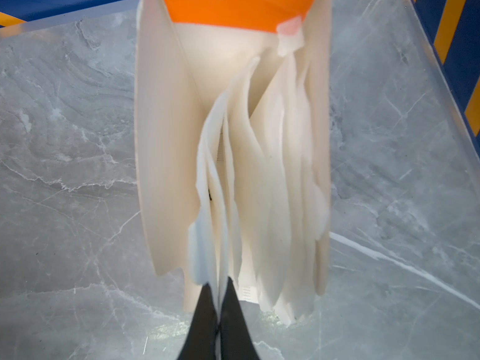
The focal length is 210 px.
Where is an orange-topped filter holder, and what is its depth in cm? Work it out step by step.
Location: (243, 8)
Endpoints: (168, 10), (308, 10)
Apparent span = 308 - 168 = 140 px
Real span: about 4.6 cm
Distance from the camera = focal length * real span / apparent span = 210 * 4.6 / 140 = 6.9 cm
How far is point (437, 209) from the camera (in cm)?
16.6
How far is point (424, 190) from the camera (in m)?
0.169
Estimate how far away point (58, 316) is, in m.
0.167
